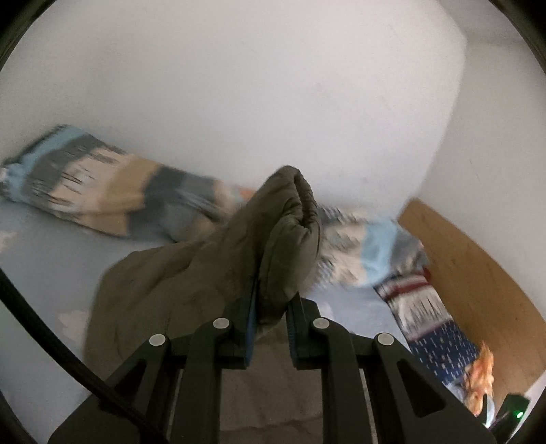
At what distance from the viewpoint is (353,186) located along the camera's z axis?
1.063 metres

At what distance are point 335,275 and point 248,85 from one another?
811 millimetres

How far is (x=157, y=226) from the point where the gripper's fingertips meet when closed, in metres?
0.469

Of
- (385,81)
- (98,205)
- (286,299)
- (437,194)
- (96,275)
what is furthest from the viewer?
(437,194)

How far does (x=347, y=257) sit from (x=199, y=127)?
0.780m

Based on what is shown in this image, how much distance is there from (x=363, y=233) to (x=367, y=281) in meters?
0.175

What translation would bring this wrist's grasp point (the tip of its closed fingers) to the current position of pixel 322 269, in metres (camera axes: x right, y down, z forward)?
(0.152, 0.086, 0.482)

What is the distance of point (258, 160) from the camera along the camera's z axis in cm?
91.9

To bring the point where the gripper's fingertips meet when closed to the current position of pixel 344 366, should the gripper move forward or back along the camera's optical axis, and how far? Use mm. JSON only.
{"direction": "back", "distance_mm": 77}

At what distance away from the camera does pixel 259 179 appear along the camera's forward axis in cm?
96.5

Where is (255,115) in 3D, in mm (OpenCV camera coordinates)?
(-72, -484, 815)

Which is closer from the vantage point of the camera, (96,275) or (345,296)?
(96,275)

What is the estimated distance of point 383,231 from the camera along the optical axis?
2.336 ft

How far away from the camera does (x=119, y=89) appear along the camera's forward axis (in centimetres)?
60.9

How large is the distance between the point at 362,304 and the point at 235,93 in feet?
3.156

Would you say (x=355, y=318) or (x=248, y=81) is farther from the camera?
(x=248, y=81)

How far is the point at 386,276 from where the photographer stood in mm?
723

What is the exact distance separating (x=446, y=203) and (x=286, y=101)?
107.7 centimetres

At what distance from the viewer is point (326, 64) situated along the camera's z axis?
72.0 centimetres

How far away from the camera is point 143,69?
594 mm

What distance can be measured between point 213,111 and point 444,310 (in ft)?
4.191

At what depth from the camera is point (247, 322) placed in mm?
79

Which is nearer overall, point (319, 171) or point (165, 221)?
point (165, 221)

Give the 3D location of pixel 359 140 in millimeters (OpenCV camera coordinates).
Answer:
(439, -444, 934)

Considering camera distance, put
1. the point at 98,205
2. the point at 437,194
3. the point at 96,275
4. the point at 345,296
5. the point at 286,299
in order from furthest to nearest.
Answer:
the point at 437,194, the point at 345,296, the point at 98,205, the point at 96,275, the point at 286,299

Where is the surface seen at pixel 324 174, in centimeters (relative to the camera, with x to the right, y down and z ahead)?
(26.2, -27.2, 100.1)

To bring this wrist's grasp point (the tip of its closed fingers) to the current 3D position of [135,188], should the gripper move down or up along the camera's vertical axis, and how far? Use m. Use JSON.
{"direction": "up", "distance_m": 0.143}
